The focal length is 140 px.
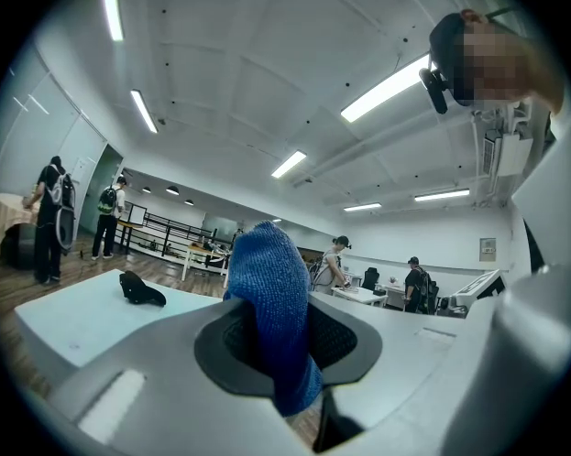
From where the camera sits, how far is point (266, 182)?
164.07 inches

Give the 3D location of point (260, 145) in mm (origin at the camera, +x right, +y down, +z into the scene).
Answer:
(-626, -2092, 3132)

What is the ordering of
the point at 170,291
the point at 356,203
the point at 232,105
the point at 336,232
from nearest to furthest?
the point at 170,291
the point at 232,105
the point at 356,203
the point at 336,232

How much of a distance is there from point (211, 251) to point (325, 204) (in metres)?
4.30

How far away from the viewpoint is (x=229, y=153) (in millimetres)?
3567

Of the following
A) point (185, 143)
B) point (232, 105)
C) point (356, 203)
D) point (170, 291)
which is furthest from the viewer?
point (356, 203)

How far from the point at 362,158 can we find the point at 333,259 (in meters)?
2.31

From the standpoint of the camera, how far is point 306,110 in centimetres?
197.3

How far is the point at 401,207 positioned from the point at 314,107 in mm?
3752

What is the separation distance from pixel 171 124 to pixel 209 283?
415.2cm

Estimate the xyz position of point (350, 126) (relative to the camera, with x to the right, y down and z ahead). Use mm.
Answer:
(1175, -1823, 2009)

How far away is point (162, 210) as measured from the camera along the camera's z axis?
466.7 centimetres

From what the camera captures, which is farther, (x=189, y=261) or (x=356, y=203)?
(x=356, y=203)

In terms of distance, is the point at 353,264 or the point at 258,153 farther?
the point at 353,264

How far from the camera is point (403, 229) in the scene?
3.62 meters

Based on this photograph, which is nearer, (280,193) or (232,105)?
(232,105)

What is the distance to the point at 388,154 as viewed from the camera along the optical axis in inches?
87.44

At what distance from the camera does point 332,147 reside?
2667 millimetres

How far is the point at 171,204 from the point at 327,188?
619.4 centimetres

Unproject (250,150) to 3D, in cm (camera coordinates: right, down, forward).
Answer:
(-93.8, -208.2, 335.4)

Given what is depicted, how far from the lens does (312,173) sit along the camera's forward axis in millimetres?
3669

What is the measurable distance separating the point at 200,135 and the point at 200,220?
365.5 cm

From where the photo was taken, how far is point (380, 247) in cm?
418.9
